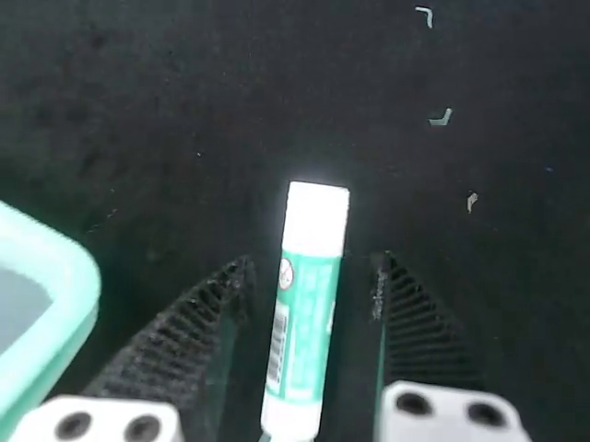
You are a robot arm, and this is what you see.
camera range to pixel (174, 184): 14.8 cm.
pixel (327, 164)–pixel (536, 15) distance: 8.7 cm.
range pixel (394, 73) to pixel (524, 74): 4.4 cm.
